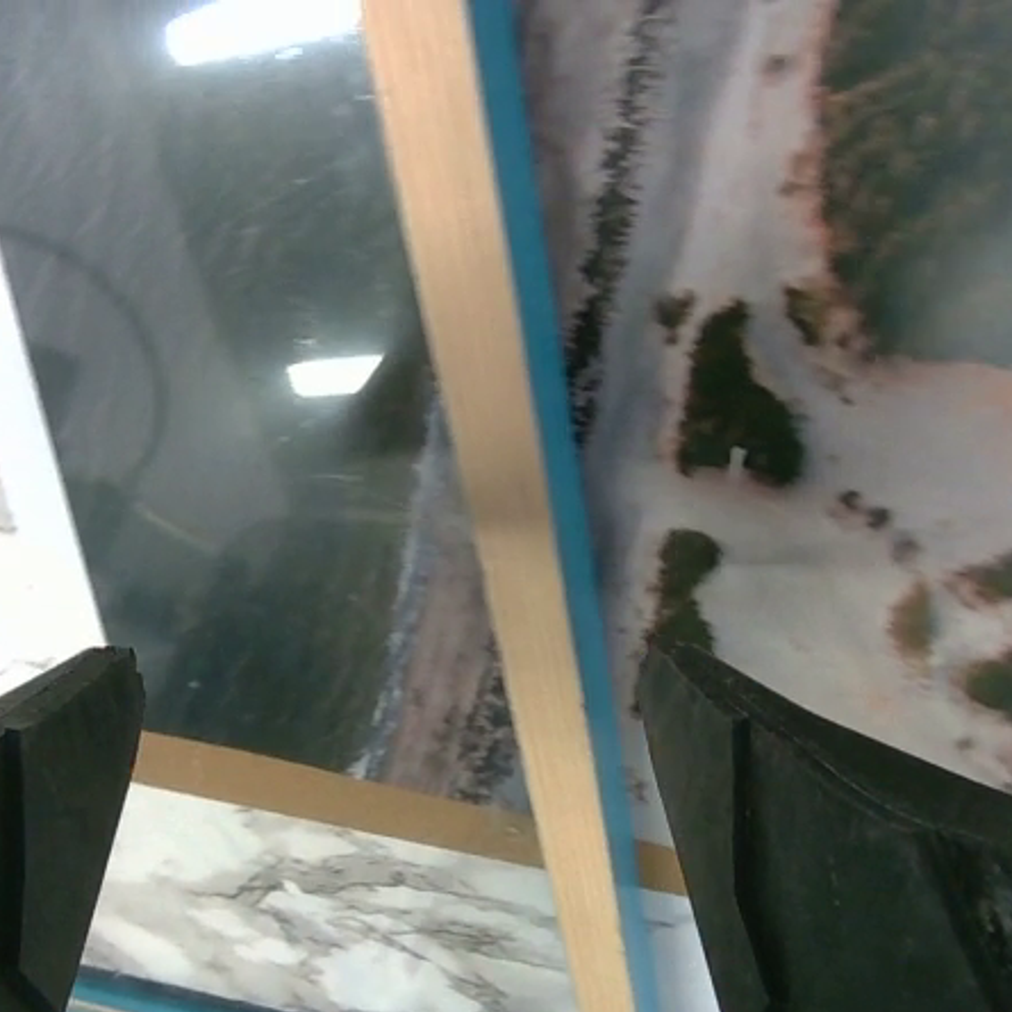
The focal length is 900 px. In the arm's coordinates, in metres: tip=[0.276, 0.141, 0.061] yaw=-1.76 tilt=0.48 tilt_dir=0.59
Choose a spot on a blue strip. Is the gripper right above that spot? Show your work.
Blue strip: at (540, 335)
Going straight down, the gripper lands at: (466, 547)
Gap right in the image: about 0.015 m
Gap up in the image: about 0.049 m
Image right, in the arm's axes = (cos(yaw), sin(yaw)) = (cos(-1.76), sin(-1.76)) = (-0.188, -0.982)
Image up, in the arm's axes = (-sin(yaw), cos(yaw)) = (0.982, -0.188)
Move = gap right * image right + gap up * image up = 0.015 * (-0.188, -0.982) + 0.049 * (0.982, -0.188) = (0.045, -0.024) m
New position = tip + move = (0.276, 0.141) + (0.045, -0.024) = (0.321, 0.117) m
Distance to move = sqrt(0.045^2 + (-0.024)^2) = 0.051 m
Lined up (within 0.02 m)? 0.051 >= 0.02, so no
